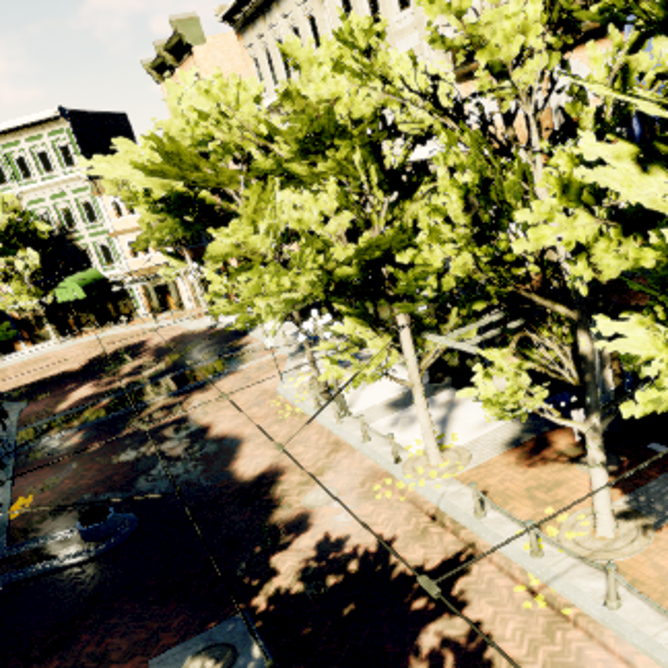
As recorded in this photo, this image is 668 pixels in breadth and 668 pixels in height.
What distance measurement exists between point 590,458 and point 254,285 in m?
13.1

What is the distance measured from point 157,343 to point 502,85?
1354 inches

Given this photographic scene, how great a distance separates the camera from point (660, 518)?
12180mm

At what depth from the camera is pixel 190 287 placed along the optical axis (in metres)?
48.4

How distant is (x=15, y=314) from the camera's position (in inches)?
1976

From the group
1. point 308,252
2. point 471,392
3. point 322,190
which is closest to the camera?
point 471,392

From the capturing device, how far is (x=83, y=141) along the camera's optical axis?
48588mm

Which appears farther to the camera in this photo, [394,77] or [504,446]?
[504,446]

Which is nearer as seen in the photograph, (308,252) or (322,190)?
(308,252)

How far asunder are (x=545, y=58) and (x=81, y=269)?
45.9 meters

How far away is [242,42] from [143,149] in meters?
10.2

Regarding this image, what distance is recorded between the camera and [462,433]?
18.1m

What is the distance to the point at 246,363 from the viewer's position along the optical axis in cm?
3160

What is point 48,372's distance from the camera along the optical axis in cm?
4167

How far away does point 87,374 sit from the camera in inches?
1510

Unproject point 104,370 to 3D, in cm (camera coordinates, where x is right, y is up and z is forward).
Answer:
(-1257, -224, 3825)

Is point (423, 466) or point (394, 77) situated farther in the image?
point (423, 466)

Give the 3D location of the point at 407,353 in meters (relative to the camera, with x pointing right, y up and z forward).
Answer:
(1.88, -0.55, 16.24)

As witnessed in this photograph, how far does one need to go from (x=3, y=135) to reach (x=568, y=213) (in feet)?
162

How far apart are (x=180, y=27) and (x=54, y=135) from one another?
679 inches

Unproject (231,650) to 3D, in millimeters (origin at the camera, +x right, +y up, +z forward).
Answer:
(-1930, -6135, 12388)

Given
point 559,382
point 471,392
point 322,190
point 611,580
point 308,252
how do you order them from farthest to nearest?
point 559,382 → point 322,190 → point 308,252 → point 471,392 → point 611,580

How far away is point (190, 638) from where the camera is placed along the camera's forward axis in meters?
13.1
